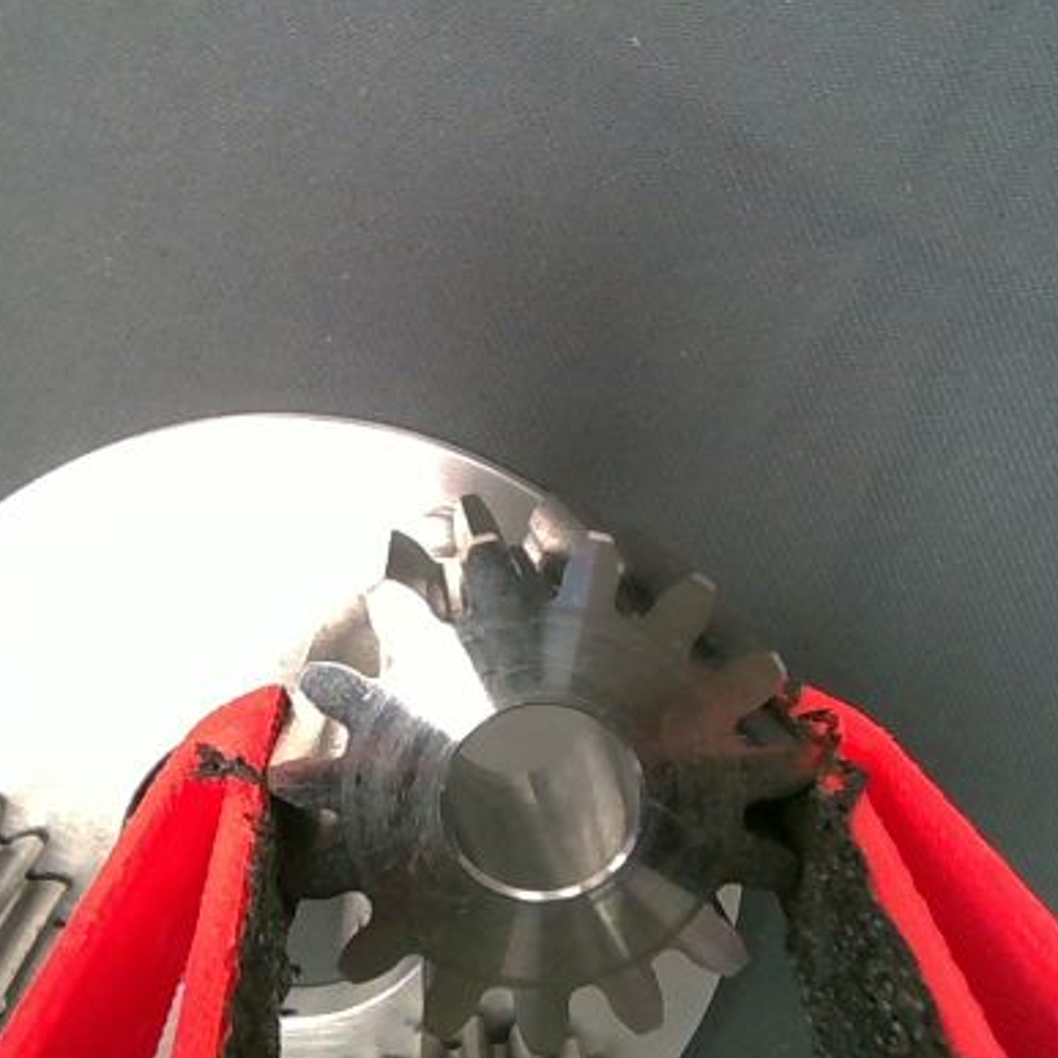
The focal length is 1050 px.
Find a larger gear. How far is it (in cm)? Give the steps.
Location: (567, 734)
Edge pixels: (424, 992), (655, 585)
Size in the image = √((655 − 424)² + (992 − 585)²) = 468 px
True size ≈ 3.7 cm
Distance from the camera = focal length × true size ÷ size in the image = 1050 × 3.7 ÷ 468 = 8.3 cm
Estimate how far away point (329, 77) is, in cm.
14.6
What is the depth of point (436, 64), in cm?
14.7
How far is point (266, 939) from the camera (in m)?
0.073
